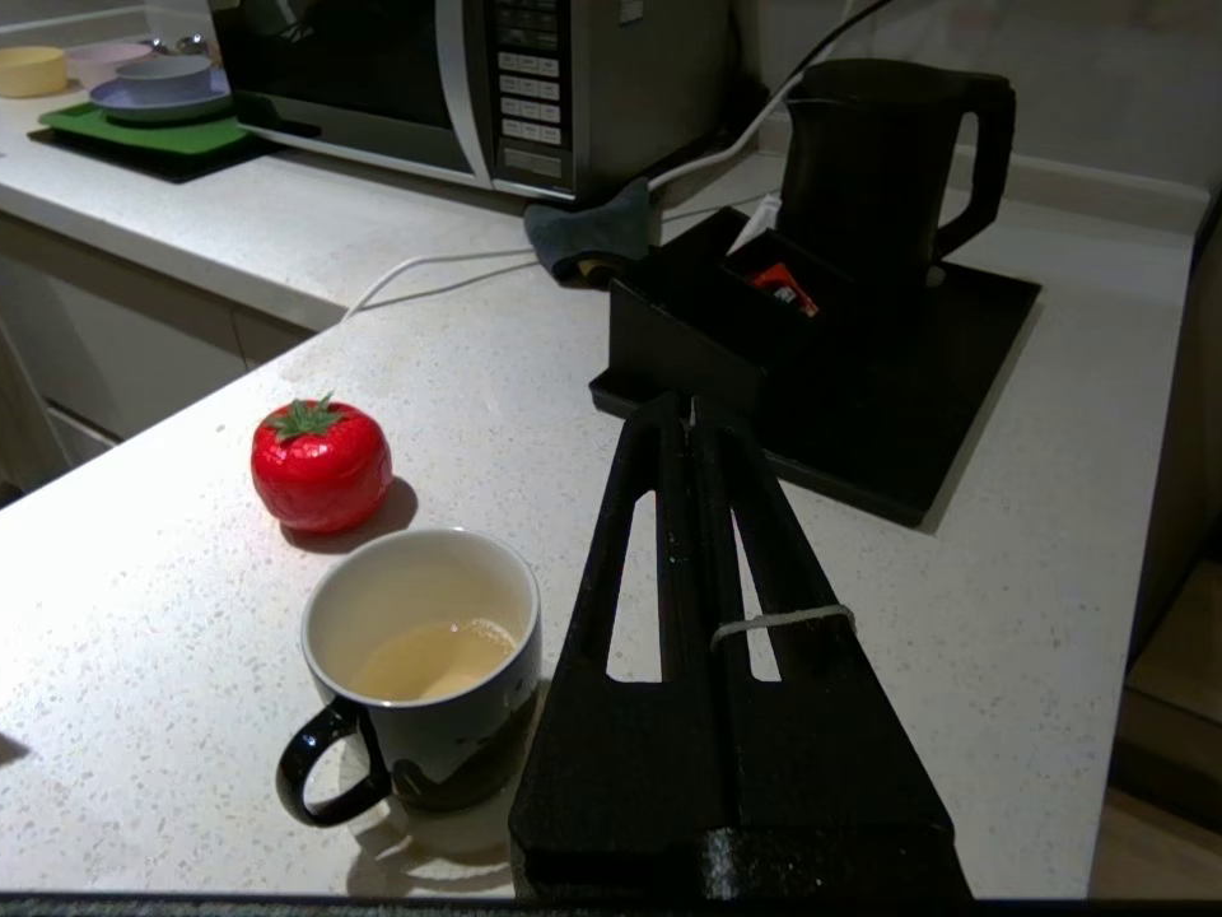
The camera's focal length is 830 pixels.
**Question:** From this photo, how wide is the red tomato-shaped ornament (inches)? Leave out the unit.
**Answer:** 2.9

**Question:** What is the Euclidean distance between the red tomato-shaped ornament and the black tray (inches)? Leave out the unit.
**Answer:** 17.8

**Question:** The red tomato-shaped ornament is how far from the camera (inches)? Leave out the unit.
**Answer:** 17.7

